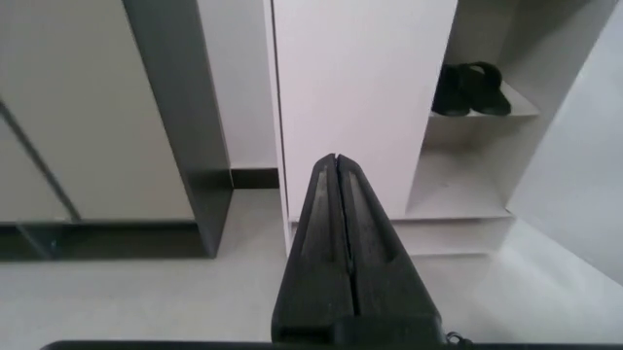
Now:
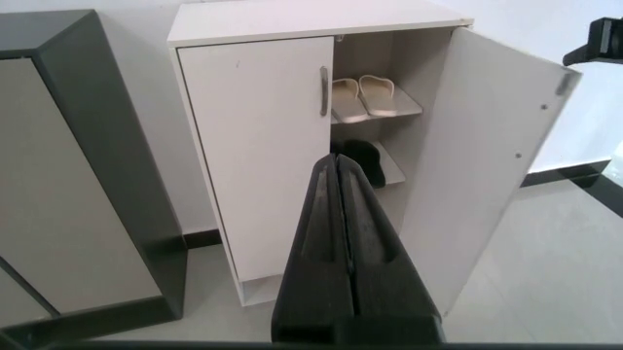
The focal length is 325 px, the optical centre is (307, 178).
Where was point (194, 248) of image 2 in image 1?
[242, 188]
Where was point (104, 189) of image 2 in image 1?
[136, 33]
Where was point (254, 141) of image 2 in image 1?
out of view
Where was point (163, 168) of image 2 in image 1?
[218, 74]
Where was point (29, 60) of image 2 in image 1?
out of view
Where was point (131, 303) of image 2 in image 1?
[160, 223]
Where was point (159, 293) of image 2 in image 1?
[192, 215]
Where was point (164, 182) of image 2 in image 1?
[218, 94]
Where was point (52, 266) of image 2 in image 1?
[72, 149]
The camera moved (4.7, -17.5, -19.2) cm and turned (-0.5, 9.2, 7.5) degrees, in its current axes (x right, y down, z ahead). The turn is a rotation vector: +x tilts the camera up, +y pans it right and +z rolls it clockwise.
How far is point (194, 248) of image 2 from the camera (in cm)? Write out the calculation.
In image 1: (242, 188)
Lens distortion: small
Without the rotation = (242, 188) rotated by (0.5, -9.2, -7.5) degrees = (187, 198)
Parallax in y = 198 − 248 = -50 px
Pixels from centre = 198 − 178 = 20 px
Depth = (focal length × move down − pixels from centre × move ahead) ÷ parallax = (325 × (-17.5) − 20 × (-19.2)) ÷ (-50) = (-5687.5 − (-384)) ÷ (-50) = -5303.5 ÷ (-50) = 106.1 cm
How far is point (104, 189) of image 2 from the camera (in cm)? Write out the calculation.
In image 1: (136, 33)
Lens distortion: small
Without the rotation = (136, 33) rotated by (0.5, -9.2, -7.5) degrees = (41, 43)
Parallax in y = 43 − 189 = -146 px
Pixels from centre = 43 − 178 = -135 px
Depth = (focal length × move down − pixels from centre × move ahead) ÷ parallax = (325 × (-17.5) − (-135) × (-19.2)) ÷ (-146) = (-5687.5 − 2592) ÷ (-146) = -8279.5 ÷ (-146) = 56.7 cm
